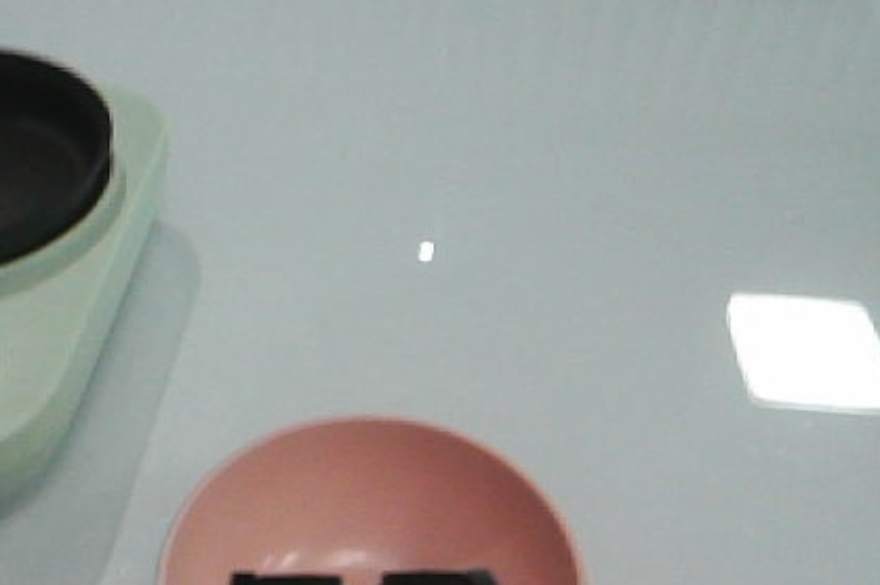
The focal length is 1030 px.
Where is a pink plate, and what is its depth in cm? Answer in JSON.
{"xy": [356, 499], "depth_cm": 38.2}
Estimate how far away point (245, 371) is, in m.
0.480
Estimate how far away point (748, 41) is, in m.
0.747
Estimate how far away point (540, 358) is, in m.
0.491
